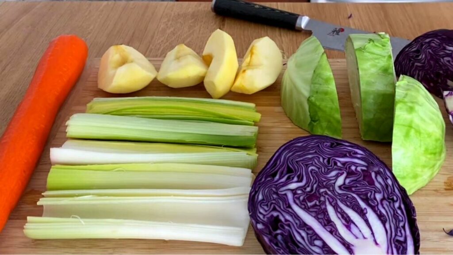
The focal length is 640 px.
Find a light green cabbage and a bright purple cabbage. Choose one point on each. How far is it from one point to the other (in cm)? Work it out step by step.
Light green cabbage: pixel (416, 135), depth: about 52.5 cm
Bright purple cabbage: pixel (331, 202), depth: about 47.4 cm
Gap in the image plane: about 9.3 cm
Depth gap = 52.5 - 47.4 = 5.1 cm
Total distance = sqrt(gap in the image plane^2 + depth gap^2) = sqrt(9.3^2 + 5.1^2) = 10.6 cm
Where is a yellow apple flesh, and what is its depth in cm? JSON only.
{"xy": [220, 63], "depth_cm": 60.2}
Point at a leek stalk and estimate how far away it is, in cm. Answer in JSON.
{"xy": [130, 229], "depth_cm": 49.6}
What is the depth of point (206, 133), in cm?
57.3
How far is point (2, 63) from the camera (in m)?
0.716
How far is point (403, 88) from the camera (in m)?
0.541
